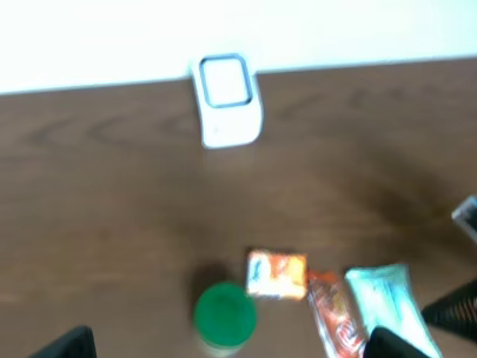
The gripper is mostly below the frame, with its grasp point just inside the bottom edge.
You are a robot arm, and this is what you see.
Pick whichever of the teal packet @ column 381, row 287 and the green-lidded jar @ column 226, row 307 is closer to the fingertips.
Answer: the green-lidded jar
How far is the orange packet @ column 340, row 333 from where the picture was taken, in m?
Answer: 0.467 meters
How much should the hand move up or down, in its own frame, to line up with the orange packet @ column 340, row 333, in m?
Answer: 0.267 meters down
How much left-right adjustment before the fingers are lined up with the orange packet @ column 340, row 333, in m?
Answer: 0.138 meters to the right
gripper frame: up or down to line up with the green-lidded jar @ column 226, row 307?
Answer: down
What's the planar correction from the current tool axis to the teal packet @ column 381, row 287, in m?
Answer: 0.195 meters to the right / 0.228 meters down
